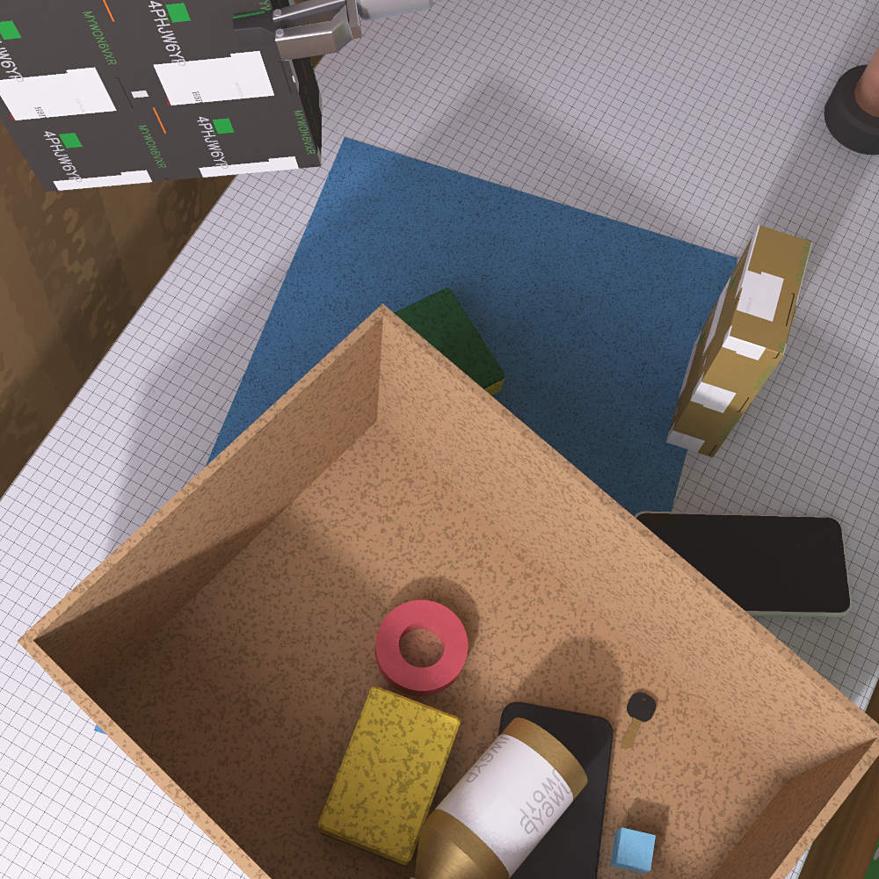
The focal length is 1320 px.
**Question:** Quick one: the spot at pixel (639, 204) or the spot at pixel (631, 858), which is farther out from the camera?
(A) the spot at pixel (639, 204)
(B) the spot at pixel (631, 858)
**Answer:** A

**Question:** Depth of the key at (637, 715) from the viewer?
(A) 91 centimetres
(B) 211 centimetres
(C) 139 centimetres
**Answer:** A

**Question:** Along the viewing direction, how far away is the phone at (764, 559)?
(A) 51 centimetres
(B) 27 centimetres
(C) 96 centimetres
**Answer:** C

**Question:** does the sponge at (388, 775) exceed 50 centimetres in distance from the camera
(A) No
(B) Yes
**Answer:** B

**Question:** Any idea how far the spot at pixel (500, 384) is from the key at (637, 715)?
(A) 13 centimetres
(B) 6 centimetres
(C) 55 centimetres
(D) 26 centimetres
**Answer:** D

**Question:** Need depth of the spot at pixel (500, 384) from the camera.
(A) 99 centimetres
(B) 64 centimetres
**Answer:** A

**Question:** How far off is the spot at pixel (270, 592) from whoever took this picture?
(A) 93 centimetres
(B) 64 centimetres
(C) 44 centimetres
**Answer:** A

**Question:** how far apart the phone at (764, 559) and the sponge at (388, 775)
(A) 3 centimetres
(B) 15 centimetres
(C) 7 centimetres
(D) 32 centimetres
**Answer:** D

